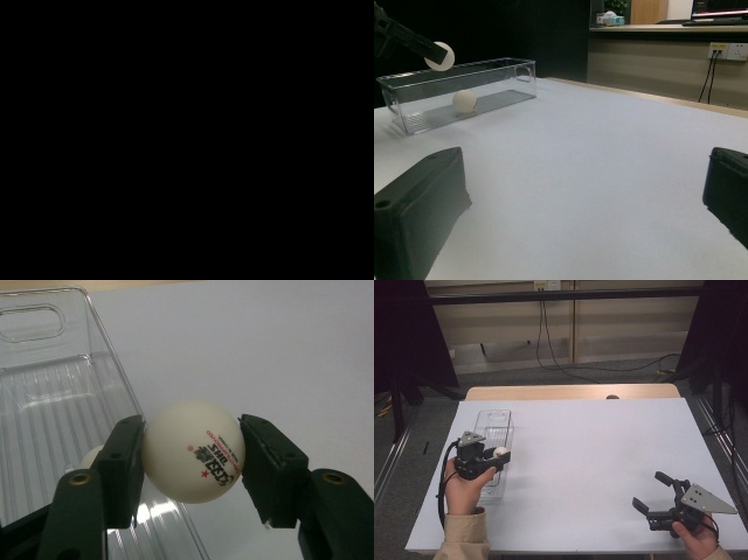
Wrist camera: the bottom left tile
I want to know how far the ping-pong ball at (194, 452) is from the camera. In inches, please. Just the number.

2.8

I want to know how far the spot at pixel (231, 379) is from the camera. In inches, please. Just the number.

11.1

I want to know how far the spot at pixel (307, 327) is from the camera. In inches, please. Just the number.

14.7

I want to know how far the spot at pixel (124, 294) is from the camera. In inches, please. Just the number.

13.0

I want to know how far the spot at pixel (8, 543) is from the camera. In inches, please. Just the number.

2.3

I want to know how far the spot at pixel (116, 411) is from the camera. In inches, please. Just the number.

9.0

